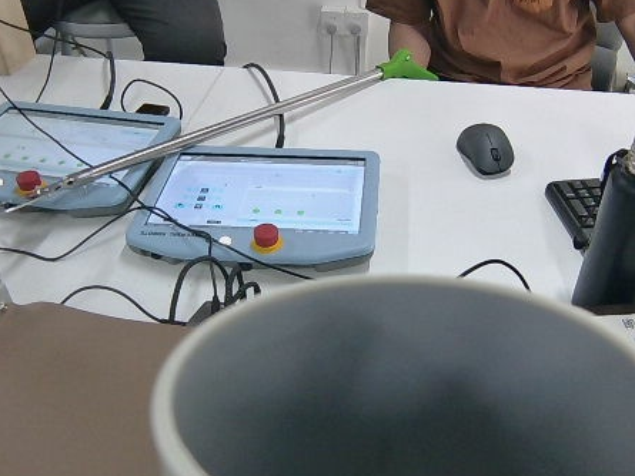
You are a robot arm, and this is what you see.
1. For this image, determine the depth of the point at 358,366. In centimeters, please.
14.7
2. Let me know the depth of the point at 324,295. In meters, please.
0.141
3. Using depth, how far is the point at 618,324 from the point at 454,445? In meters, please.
0.534
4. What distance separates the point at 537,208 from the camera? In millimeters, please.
863
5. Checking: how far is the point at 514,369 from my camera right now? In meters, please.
0.136
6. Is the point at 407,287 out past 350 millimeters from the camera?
nope
